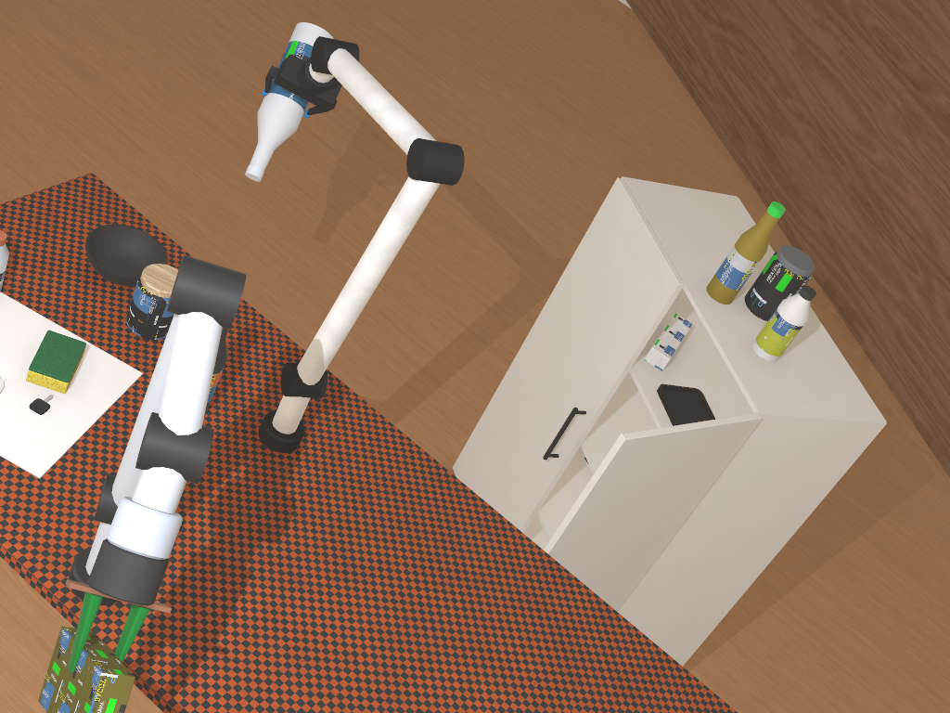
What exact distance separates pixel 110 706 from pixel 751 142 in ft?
14.597

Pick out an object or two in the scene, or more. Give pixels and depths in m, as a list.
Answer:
- bottle (282, 104): 2.367 m
- jar (152, 302): 2.294 m

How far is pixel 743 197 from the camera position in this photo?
5.281 metres

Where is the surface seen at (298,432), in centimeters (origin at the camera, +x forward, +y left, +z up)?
(228.4, 30.4, -13.0)

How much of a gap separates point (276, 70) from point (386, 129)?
43.7cm

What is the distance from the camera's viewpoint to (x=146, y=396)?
1640 mm

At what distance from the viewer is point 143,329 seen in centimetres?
233.3

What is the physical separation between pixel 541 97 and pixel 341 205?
139.1cm

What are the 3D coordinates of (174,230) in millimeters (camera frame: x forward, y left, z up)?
(3721, 841, 352)

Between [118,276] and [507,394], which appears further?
[507,394]

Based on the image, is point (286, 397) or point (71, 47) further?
point (71, 47)

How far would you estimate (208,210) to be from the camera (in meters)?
3.849

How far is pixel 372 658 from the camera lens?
2.041m

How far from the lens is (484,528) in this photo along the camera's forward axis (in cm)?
234.4

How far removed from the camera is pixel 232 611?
200.2cm

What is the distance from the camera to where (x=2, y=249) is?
2222 millimetres

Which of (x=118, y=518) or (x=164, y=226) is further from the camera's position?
(x=164, y=226)

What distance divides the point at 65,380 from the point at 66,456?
0.455ft
